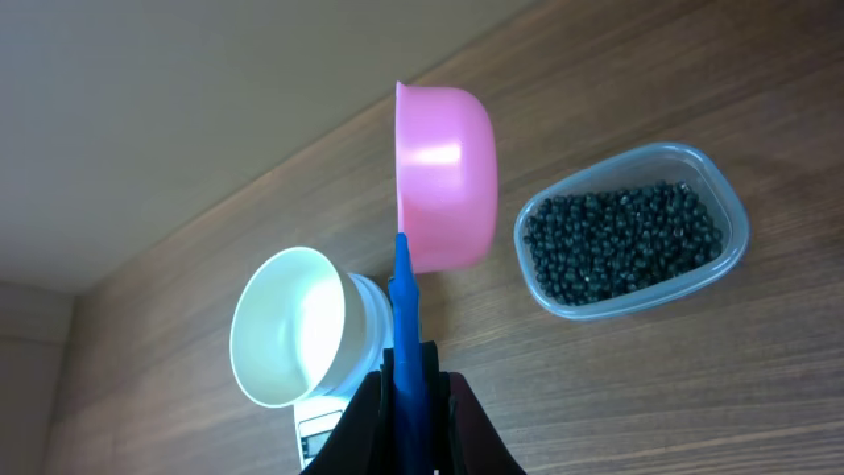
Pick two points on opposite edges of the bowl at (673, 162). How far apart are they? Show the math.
Real size ≈ 12.0 cm
Edge pixels: (603, 162), (657, 304)
Size in pixels = √((657 − 603)² + (304 − 162)²) = 152 px
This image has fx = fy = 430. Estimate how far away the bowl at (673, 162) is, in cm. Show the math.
Depth = focal length × real size ÷ size in pixels = 430 × 12.0 ÷ 152 = 33.9 cm
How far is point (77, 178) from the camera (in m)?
0.658
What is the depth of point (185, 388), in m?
0.664
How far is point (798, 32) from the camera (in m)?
0.377
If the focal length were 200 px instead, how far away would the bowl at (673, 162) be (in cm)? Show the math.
Depth = focal length × real size ÷ size in pixels = 200 × 12.0 ÷ 152 = 15.8 cm
